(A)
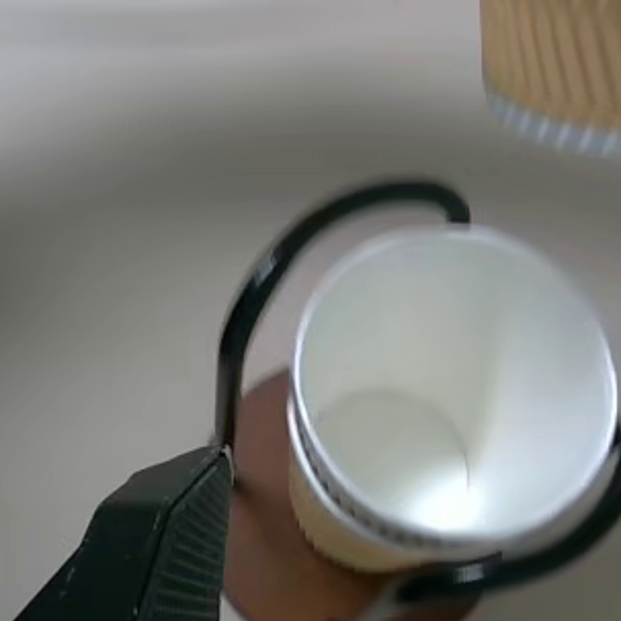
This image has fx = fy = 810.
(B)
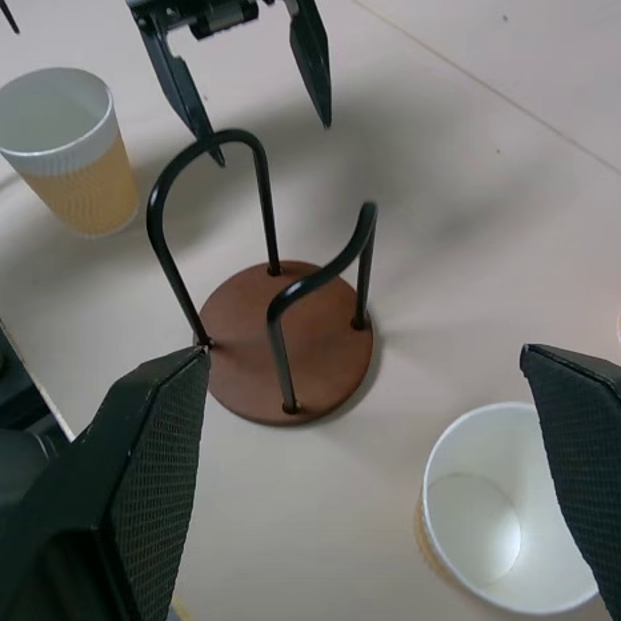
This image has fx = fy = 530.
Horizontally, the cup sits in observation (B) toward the left.
